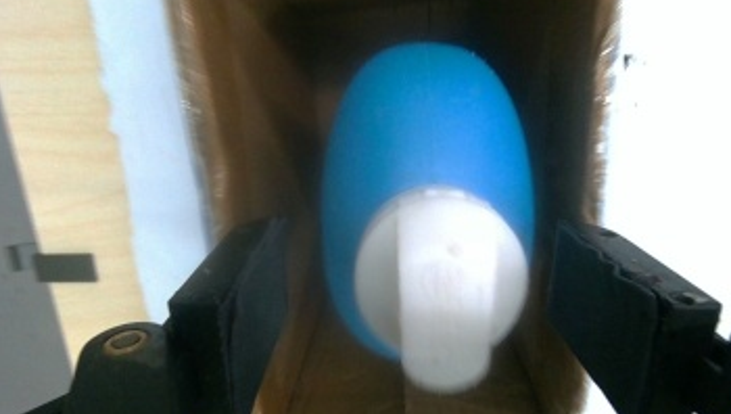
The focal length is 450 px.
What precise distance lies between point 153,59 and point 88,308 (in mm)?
185

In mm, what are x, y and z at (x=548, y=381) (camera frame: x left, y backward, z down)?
(-55, -133, 52)

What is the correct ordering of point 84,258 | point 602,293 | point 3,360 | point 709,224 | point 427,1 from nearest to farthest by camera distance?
point 602,293
point 427,1
point 709,224
point 84,258
point 3,360

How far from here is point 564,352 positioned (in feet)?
0.399

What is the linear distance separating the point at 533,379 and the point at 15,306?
1.276 meters

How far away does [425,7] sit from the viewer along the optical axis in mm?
250

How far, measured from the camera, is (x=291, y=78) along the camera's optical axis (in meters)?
0.202

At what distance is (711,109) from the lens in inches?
10.03

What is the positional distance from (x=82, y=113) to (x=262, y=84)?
19.9cm

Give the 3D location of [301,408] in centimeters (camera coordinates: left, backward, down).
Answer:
(2.2, -15.7, 7.0)

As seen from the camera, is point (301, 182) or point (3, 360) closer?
point (301, 182)

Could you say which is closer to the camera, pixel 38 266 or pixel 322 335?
pixel 322 335

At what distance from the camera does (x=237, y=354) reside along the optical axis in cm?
7.2

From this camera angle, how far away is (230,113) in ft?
0.415

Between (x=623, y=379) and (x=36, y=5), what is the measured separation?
1.151 ft

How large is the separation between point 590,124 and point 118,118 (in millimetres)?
277

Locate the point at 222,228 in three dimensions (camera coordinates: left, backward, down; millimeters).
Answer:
(35, -111, 5)

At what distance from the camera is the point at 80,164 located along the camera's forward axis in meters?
0.300

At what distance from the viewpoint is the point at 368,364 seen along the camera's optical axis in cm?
17.3

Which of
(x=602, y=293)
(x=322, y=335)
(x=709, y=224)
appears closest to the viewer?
(x=602, y=293)

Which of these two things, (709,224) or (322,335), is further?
(709,224)

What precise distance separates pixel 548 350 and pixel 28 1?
13.39 inches

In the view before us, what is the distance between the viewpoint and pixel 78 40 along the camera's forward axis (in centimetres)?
28.1
